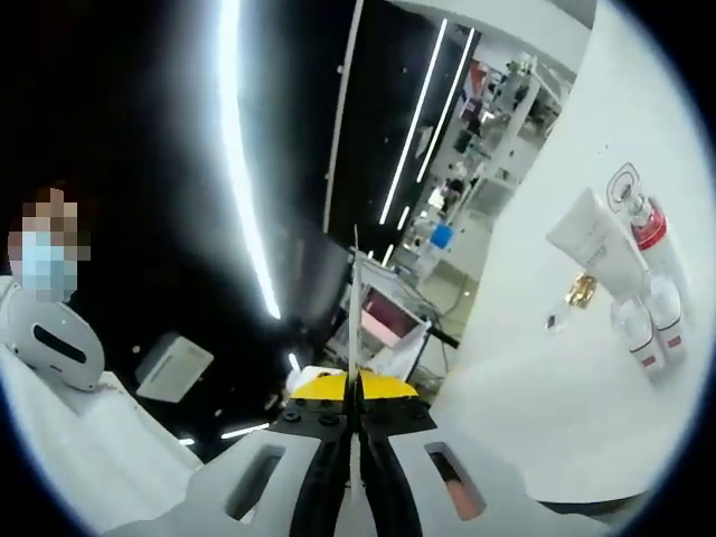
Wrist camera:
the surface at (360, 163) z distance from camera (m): 3.73
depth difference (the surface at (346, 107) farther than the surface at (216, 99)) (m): 1.31
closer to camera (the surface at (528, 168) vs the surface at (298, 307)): surface at (298, 307)
